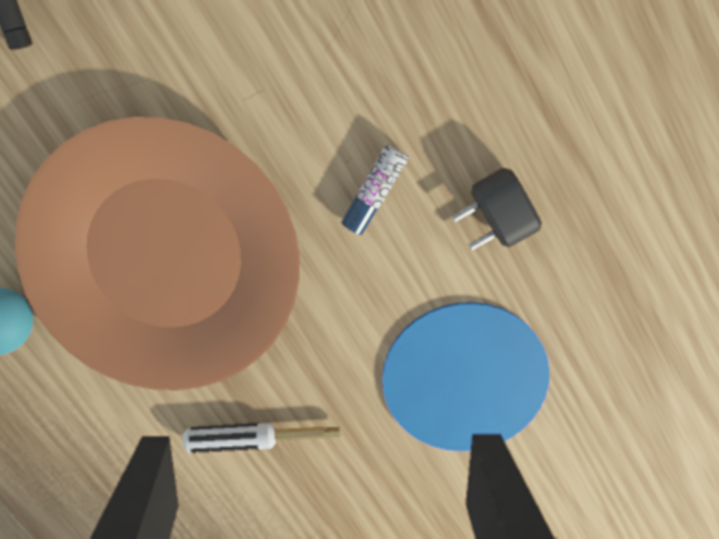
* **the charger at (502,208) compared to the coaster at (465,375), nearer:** the charger
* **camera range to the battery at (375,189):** 354 millimeters
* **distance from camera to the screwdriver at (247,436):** 400 millimeters
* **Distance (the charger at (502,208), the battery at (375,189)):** 67 millimeters
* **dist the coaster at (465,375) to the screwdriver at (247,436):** 138 millimeters
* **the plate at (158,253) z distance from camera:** 373 millimeters
